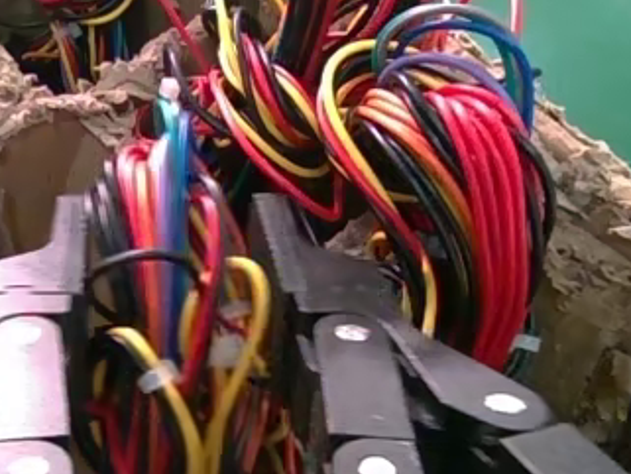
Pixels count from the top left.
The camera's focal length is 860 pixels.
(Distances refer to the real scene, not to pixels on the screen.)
straight-line distance point column 478, row 282 to point column 563, row 67: 1.522 m
camera-to-point column 563, row 67 distance: 1.599 m
point column 99, row 142 depth: 0.211 m
point column 409, row 262 camera depth: 0.161 m
point column 325, row 28 distance from lens: 0.186 m
range to point column 419, row 282: 0.161 m
